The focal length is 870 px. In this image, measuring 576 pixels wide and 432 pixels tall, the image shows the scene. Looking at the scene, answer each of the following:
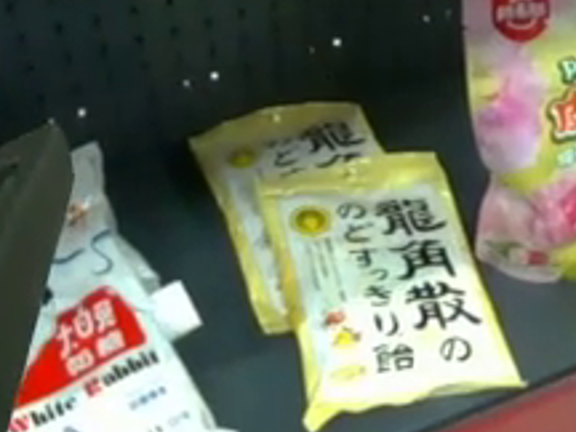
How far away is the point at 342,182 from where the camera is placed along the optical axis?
1.999ft

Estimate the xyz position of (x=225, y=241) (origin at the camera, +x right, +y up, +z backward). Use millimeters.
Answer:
(-43, -18, -607)

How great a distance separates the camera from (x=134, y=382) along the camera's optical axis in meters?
0.499

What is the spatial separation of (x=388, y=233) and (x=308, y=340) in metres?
0.097

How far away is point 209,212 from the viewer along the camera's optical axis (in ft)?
2.051

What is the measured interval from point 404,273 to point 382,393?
0.083 m

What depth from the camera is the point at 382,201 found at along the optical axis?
0.597 meters

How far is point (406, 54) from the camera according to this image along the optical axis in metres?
0.701

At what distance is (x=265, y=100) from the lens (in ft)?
2.232

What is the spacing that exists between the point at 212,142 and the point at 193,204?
0.055m

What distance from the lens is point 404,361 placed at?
0.516m

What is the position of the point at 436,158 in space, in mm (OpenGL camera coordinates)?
(107, 41, -627)

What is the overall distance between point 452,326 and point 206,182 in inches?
8.46

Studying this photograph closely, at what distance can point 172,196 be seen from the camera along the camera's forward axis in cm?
63.7

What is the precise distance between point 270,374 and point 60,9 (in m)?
0.271

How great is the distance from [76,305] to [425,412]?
0.698 ft

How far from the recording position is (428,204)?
59.7cm

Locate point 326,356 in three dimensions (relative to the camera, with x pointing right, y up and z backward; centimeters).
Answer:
(2.3, -8.2, -51.6)
